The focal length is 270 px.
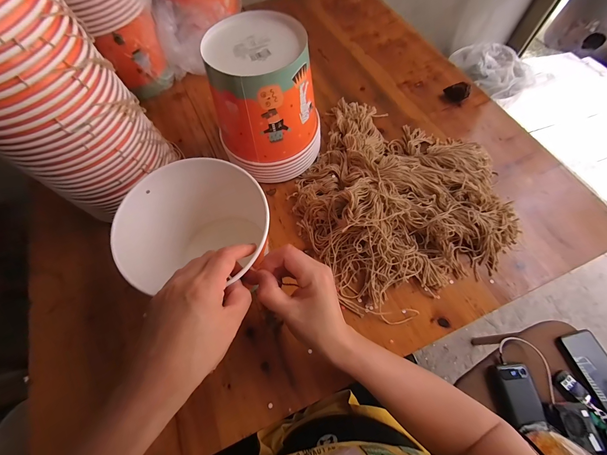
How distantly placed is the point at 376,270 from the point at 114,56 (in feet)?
1.890

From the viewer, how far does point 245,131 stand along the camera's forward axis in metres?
0.366

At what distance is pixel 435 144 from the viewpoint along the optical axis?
470 mm

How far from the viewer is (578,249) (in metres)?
0.386

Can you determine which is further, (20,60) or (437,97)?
(437,97)

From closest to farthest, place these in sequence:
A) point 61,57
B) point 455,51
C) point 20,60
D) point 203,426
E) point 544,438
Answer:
point 20,60 < point 61,57 < point 203,426 < point 544,438 < point 455,51

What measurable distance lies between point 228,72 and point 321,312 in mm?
282

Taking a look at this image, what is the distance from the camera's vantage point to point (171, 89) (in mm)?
560

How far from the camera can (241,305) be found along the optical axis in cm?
23.7

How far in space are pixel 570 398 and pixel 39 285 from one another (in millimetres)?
980

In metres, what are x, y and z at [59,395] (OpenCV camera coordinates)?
(-0.321, 0.220, 0.351)

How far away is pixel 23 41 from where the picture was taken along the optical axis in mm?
226

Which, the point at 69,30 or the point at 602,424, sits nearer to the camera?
the point at 69,30

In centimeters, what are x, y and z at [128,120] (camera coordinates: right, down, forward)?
(-22.4, -13.7, 34.2)

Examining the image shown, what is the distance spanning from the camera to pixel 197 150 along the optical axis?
19.45 inches

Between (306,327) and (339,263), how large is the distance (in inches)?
5.90

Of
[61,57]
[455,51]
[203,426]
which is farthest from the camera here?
[455,51]

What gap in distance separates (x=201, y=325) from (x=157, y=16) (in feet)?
1.956

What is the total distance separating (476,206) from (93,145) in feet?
1.664

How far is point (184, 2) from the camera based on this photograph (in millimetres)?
520

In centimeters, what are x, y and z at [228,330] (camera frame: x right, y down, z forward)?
(-6.0, 8.3, 21.6)

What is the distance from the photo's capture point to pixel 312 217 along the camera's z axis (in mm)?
408

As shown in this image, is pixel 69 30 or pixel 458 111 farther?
pixel 458 111
